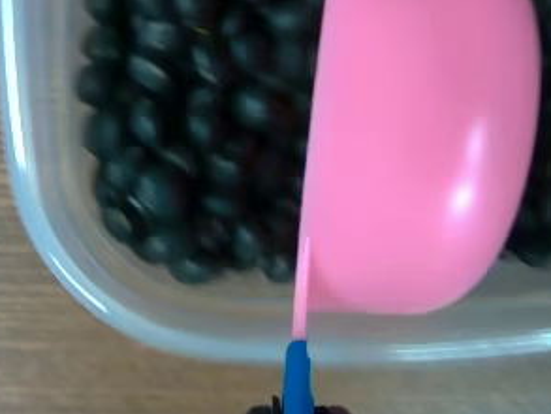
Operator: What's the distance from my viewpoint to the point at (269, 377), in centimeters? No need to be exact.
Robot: 19 cm
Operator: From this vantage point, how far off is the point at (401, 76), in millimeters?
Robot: 86 mm
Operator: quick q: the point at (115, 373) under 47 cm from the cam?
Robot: Yes
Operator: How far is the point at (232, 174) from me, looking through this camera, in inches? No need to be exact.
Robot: 5 in
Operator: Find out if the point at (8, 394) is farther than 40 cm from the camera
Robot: No
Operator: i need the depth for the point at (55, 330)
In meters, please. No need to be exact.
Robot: 0.19 m
